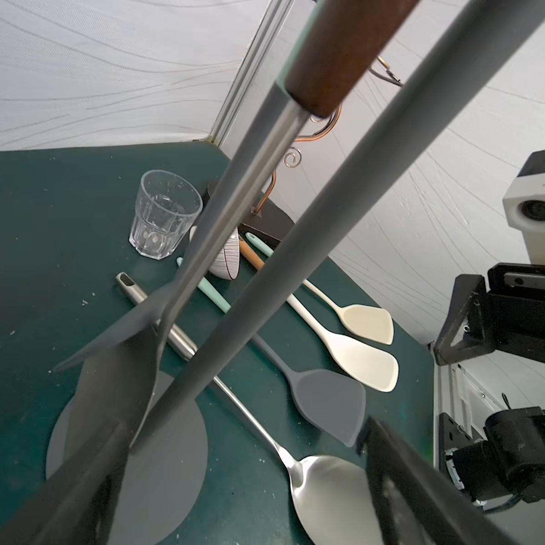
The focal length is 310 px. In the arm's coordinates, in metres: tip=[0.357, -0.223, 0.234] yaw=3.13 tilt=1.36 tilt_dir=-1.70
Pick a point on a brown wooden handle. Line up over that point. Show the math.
Brown wooden handle: pixel (352, 29)
Going straight down, the gripper lands: below the picture
Offset right in the picture ≈ -0.024 m
Offset up in the picture ≈ 0.050 m
Picture right, in the arm's axes = (cos(yaw), sin(yaw)) = (cos(3.13), sin(3.13)) = (-1.000, 0.012)
Picture up, in the arm's axes = (-sin(yaw), cos(yaw)) = (-0.012, -1.000)
Move = offset right × picture right + offset up × picture up = -0.024 × (-1.000, 0.012) + 0.050 × (-0.012, -1.000) = (0.023, -0.050) m
New position = tip + move = (0.357, -0.223) + (0.023, -0.050) = (0.380, -0.273) m
Distance to move = √(0.023² + (-0.050)²) = 0.055 m
Lined up already (within 0.02 m)? 0.055 ≥ 0.02, so no
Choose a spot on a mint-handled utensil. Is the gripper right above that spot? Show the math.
Mint-handled utensil: pixel (328, 394)
Going straight down, the gripper lands: below the picture
Offset right in the picture ≈ 0.233 m
Offset up in the picture ≈ 0.162 m
Picture right, in the arm's axes = (cos(yaw), sin(yaw)) = (cos(3.13), sin(3.13)) = (-1.000, 0.012)
Picture up, in the arm's axes = (-sin(yaw), cos(yaw)) = (-0.012, -1.000)
Move = offset right × picture right + offset up × picture up = 0.233 × (-1.000, 0.012) + 0.162 × (-0.012, -1.000) = (-0.235, -0.159) m
New position = tip + move = (0.357, -0.223) + (-0.235, -0.159) = (0.122, -0.382) m
Distance to move = √((-0.235)² + (-0.159)²) = 0.284 m
Lined up (within 0.02 m)? 0.284 ≥ 0.02, so no
